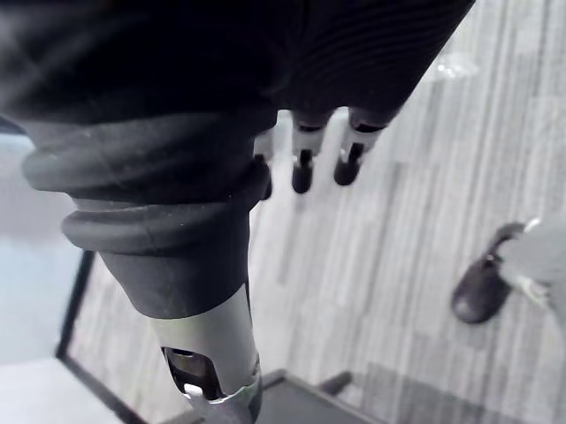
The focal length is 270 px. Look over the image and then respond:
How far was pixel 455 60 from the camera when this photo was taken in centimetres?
58.8

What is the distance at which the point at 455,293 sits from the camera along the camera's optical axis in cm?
51.8

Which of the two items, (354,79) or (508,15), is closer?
(354,79)

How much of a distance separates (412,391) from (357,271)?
250 mm

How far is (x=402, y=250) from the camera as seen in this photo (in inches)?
22.66

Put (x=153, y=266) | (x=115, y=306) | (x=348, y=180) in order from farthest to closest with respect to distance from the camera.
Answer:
(x=115, y=306)
(x=348, y=180)
(x=153, y=266)

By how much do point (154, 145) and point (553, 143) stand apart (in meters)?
0.71

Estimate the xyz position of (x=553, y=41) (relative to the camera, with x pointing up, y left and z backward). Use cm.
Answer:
(36.3, -55.2, -50.7)

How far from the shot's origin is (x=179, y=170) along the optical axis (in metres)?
0.05

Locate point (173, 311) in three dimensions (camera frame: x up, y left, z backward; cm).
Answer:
(-2.2, 2.5, -6.7)

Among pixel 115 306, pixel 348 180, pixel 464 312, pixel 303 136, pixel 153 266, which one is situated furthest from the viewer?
pixel 115 306

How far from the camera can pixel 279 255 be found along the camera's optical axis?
0.71m

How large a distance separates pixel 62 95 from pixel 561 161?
713mm

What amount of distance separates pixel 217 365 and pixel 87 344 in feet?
4.34

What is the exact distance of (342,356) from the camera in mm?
595

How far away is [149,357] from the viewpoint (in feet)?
2.94

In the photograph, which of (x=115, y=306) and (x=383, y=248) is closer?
(x=383, y=248)

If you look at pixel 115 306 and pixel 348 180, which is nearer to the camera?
pixel 348 180

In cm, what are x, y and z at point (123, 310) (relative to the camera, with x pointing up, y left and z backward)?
(-32.9, 57.0, -100.4)

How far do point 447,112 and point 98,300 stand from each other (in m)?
1.33

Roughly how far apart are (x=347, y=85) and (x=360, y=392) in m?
0.65

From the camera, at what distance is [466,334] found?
1.633 ft

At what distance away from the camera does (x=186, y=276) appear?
6.2 centimetres
